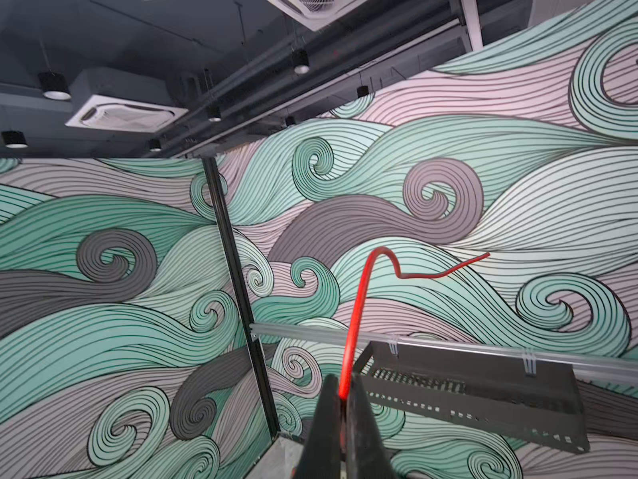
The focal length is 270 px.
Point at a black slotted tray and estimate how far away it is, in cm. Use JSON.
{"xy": [485, 376], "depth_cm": 56.1}
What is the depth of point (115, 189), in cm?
67.3
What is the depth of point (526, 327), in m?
0.54
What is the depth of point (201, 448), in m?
0.79
